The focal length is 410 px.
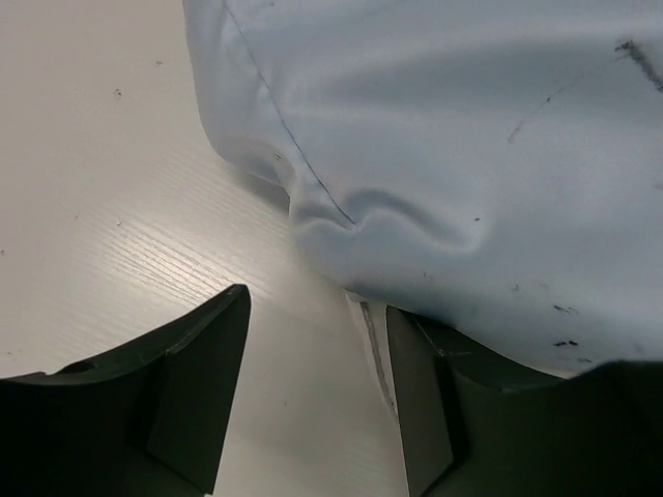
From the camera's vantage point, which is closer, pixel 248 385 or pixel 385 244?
pixel 385 244

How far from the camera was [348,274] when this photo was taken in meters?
0.132

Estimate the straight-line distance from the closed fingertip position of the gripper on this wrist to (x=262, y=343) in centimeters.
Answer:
9.6

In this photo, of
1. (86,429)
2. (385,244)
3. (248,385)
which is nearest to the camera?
(86,429)

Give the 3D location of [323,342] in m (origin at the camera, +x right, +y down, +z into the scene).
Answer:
(-0.005, 0.054, 0.236)

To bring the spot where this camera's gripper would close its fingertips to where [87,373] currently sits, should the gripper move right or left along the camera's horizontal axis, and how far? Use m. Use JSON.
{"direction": "left", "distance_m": 0.037}

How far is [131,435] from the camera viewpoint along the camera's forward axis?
0.065 meters

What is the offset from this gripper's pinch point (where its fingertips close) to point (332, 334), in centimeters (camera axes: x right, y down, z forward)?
(0.6, 3.3, 8.8)

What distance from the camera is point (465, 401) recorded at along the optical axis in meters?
0.064

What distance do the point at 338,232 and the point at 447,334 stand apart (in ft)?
0.157

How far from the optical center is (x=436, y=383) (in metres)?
0.080

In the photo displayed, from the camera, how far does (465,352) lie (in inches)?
3.44

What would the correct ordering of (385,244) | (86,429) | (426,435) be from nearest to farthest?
(86,429) < (426,435) < (385,244)

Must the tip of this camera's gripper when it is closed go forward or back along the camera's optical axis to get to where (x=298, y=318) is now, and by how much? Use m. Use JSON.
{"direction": "forward", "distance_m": 0.087}

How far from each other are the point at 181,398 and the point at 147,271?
161 mm

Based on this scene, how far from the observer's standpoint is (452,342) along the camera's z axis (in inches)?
3.66

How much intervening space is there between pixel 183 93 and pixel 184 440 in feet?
0.727

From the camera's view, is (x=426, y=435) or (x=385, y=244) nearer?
(x=426, y=435)

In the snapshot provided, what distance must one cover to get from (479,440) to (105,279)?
222 mm

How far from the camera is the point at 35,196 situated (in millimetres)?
227

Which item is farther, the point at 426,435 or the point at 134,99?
the point at 134,99

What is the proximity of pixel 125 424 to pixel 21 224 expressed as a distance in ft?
0.713

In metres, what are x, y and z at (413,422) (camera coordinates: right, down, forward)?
(0.021, 0.044, 0.102)

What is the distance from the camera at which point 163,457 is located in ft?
0.254

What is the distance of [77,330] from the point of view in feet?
0.718

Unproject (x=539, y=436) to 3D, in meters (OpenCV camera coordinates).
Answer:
(0.024, 0.022, 0.047)

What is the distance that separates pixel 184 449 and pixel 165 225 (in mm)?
170
